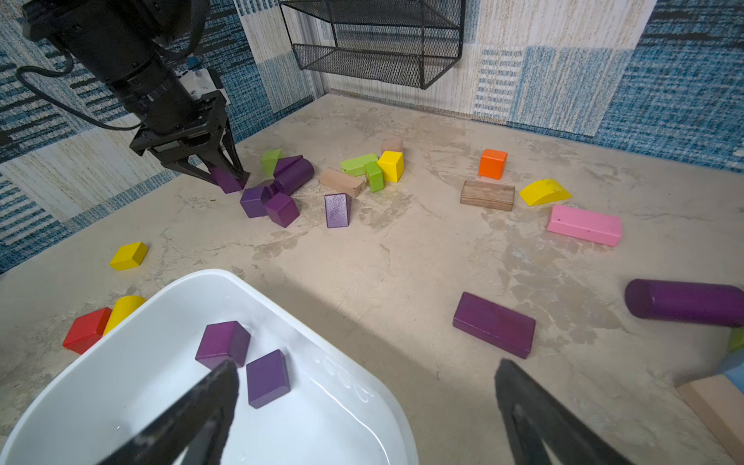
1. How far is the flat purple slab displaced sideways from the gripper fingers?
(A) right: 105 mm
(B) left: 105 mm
A
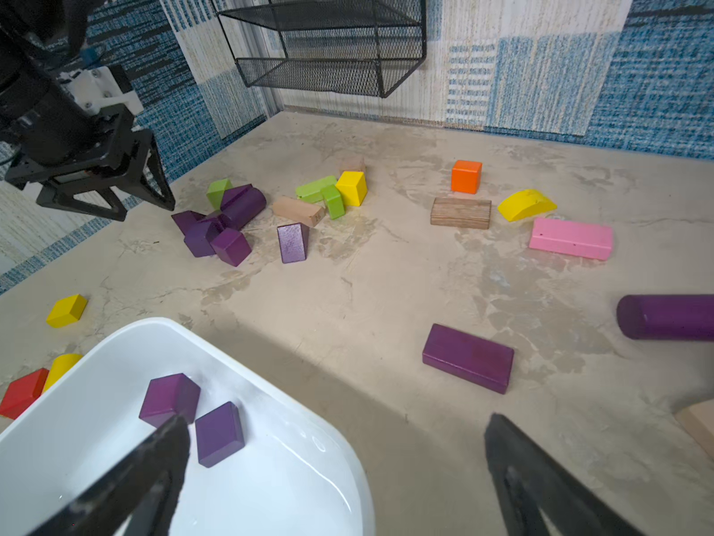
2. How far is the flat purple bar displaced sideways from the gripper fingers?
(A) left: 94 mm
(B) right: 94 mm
B
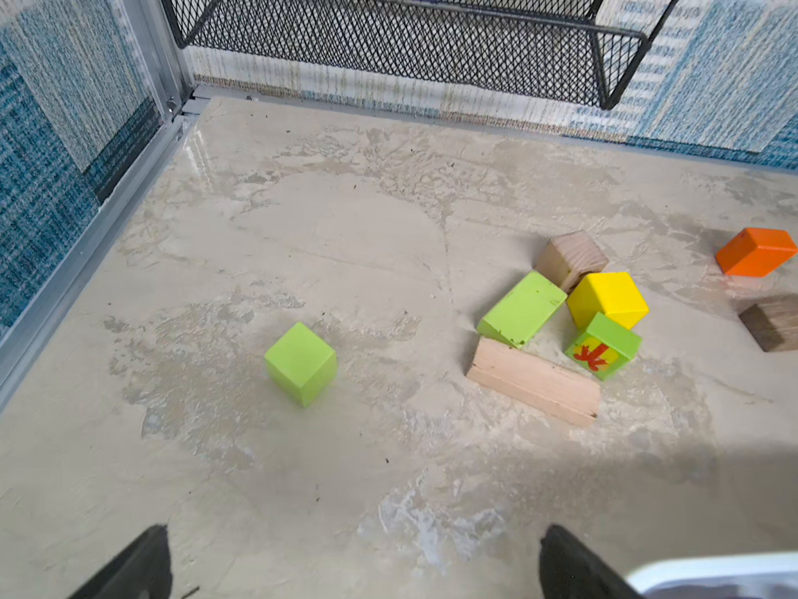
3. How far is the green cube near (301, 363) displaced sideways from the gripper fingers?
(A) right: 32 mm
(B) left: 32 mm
B
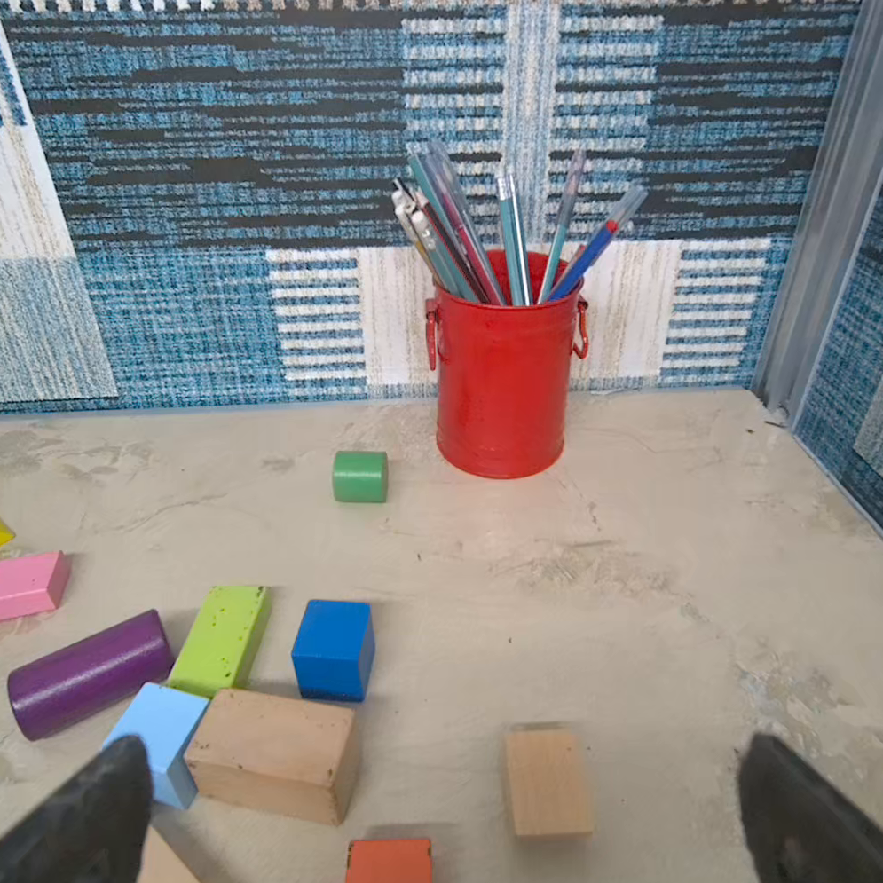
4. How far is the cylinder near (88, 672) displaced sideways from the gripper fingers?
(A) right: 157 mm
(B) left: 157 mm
B
